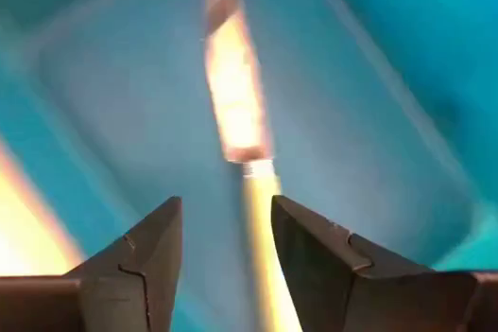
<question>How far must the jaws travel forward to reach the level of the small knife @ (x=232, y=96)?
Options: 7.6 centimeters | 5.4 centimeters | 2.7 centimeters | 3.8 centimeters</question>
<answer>7.6 centimeters</answer>
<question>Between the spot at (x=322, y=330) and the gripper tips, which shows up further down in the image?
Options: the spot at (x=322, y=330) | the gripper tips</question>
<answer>the spot at (x=322, y=330)</answer>
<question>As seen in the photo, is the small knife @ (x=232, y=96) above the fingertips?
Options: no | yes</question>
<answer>yes</answer>
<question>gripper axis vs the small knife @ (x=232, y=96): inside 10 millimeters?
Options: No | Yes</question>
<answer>No</answer>
